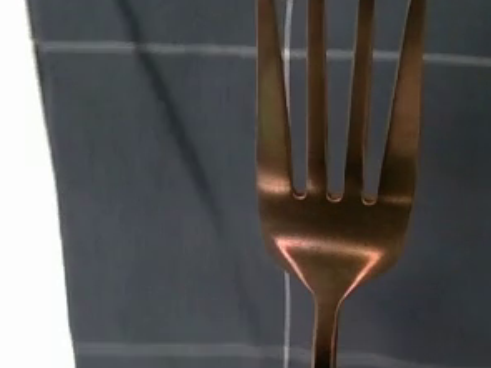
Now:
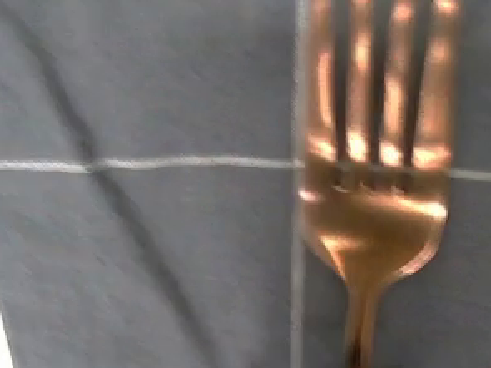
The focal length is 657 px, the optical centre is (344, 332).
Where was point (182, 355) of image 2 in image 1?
[194, 215]
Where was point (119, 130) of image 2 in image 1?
[159, 22]
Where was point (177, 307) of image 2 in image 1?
[193, 171]
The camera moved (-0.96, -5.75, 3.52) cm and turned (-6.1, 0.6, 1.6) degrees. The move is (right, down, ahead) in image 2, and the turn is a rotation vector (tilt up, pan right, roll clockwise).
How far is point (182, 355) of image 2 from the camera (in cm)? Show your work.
In image 1: (194, 215)
Lens distortion: small
With the camera's turn undone = (194, 215) rotated by (6.1, -0.6, -1.6) degrees = (179, 145)
Shift in y = 145 - 355 = -210 px
Pixels from centre = 145 - 332 = -187 px
Depth = (focal length × move down - pixels from centre × move ahead) / shift = (657 × (-5.75) - (-187) × 3.52) / (-210) = (-3777.75 - (-658.24)) / (-210) = -3119.51 / (-210) = 14.9 cm
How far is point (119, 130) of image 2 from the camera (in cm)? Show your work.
In image 1: (159, 22)
Lens distortion: small
With the camera's turn undone = (159, 22) rotated by (6.1, -0.6, -1.6) degrees = (130, -64)
Shift in y = -64 - 130 = -194 px
Pixels from centre = -64 - 332 = -396 px
Depth = (focal length × move down - pixels from centre × move ahead) / shift = (657 × (-5.75) - (-396) × 3.52) / (-194) = (-3777.75 - (-1393.92)) / (-194) = -2383.83 / (-194) = 12.3 cm
